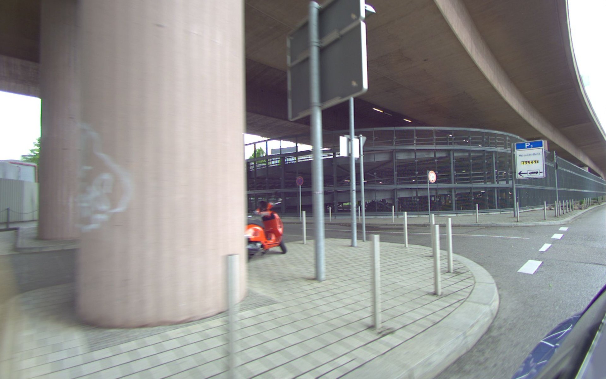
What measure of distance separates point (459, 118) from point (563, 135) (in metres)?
28.2

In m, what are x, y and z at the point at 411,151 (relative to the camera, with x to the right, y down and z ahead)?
(7.82, -2.31, 21.83)

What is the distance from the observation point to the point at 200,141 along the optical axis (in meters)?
3.47

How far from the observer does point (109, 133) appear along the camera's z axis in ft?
10.8

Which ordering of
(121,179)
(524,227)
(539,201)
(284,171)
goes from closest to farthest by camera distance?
(121,179), (524,227), (284,171), (539,201)

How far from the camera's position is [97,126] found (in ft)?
10.9

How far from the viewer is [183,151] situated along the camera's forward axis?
133 inches

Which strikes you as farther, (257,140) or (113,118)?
(257,140)

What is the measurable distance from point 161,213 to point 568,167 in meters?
53.9

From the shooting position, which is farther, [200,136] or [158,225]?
[200,136]

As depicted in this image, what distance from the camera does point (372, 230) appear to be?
13949 millimetres

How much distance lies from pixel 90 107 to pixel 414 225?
14732 mm

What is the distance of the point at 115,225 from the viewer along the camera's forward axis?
3212mm

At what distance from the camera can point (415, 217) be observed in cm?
1949

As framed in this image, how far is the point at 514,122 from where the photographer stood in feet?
106

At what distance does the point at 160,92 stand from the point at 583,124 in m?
60.2

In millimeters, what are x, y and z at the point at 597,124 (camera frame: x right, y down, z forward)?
(43754, -8593, 45844)

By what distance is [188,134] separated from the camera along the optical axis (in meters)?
3.41

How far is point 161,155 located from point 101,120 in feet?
2.44

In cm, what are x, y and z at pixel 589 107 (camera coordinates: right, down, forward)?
(3428, -886, 3696)

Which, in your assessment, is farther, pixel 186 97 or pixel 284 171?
pixel 284 171

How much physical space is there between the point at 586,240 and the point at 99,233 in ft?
40.7

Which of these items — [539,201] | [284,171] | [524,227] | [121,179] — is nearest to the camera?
[121,179]
